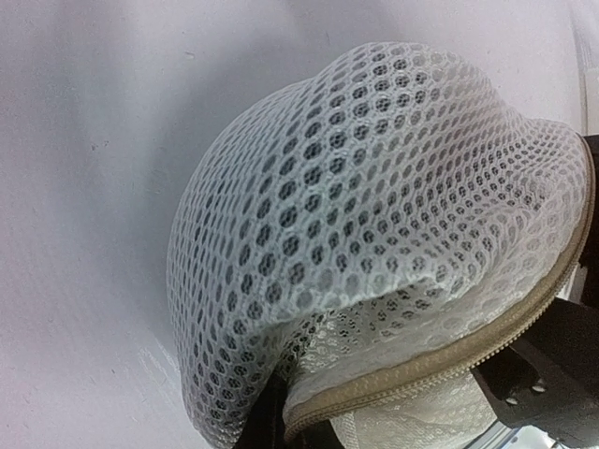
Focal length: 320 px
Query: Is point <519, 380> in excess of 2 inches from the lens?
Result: yes
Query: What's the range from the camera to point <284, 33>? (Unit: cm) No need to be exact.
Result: 11 centimeters
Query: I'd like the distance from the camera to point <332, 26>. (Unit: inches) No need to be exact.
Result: 5 inches
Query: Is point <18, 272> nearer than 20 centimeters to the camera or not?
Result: yes
